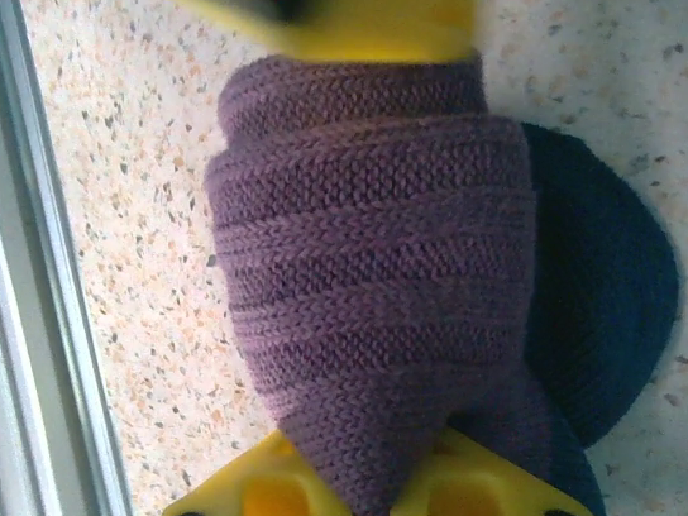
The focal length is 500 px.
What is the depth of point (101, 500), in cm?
19.7
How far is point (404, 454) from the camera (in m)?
0.069
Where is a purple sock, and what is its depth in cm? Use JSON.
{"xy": [366, 280], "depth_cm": 6.8}
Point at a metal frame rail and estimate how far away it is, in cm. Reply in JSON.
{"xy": [12, 280], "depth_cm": 19.7}
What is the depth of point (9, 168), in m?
0.204
